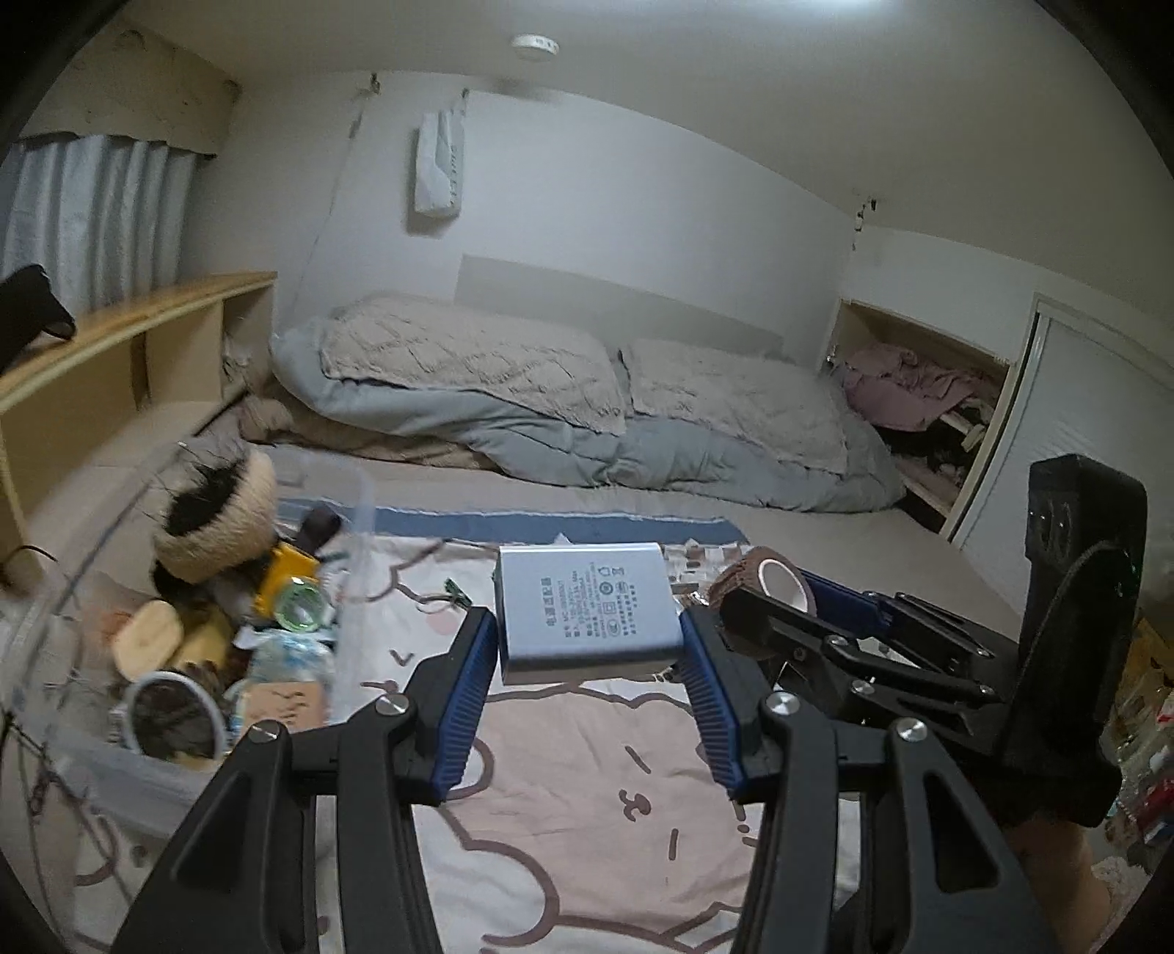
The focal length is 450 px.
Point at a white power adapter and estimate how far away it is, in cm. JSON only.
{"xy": [584, 611], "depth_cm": 11.2}
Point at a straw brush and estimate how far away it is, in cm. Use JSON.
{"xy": [213, 514], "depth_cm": 28.6}
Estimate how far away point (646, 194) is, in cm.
112.0
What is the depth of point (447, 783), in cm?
7.0
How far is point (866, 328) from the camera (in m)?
1.51
